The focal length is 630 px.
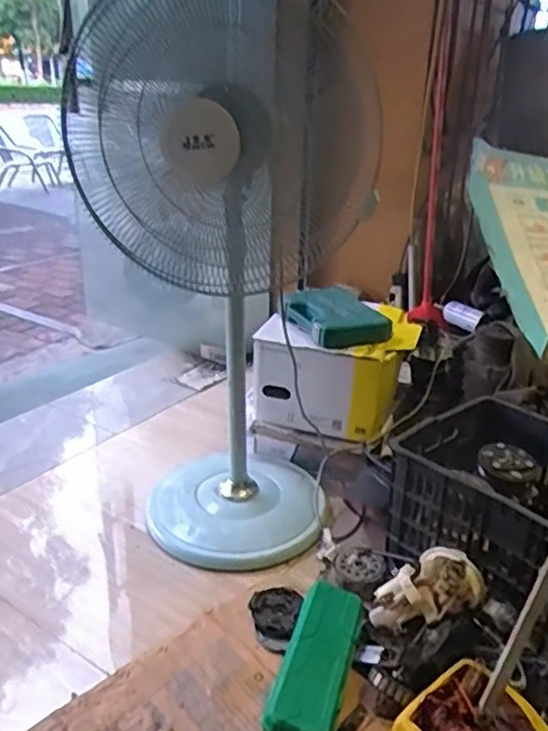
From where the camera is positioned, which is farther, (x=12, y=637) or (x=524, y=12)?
(x=524, y=12)

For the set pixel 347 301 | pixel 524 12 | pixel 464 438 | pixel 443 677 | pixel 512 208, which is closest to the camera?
pixel 443 677

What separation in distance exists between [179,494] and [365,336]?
542 millimetres

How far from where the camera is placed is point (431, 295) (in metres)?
1.800

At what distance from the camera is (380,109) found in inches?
70.69

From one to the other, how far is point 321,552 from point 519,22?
1831 millimetres

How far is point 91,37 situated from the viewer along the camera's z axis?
0.849 m

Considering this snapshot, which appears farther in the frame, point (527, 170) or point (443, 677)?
point (527, 170)

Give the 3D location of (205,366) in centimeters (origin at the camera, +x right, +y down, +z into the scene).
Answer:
(-22.7, 0.3, 207.4)

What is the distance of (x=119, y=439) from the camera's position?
1710mm

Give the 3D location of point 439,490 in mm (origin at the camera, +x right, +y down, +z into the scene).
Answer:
(294, 223, 1111)

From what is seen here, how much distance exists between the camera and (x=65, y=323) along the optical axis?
265.2cm

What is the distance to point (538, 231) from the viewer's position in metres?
1.711

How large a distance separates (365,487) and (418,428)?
0.725 ft

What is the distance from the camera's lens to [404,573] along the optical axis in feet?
3.422

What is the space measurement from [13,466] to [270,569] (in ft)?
2.239

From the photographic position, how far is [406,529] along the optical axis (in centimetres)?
119.8

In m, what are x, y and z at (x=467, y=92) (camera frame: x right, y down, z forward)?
(0.552, -0.778, 1.747)

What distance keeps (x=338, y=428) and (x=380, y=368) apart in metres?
0.181

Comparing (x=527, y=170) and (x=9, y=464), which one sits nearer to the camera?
(x=9, y=464)

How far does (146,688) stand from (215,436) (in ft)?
2.891

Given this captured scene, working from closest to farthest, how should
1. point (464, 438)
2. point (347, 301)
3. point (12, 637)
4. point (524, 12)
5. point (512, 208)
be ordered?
point (12, 637) → point (464, 438) → point (347, 301) → point (512, 208) → point (524, 12)

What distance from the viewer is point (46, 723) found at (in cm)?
92.2
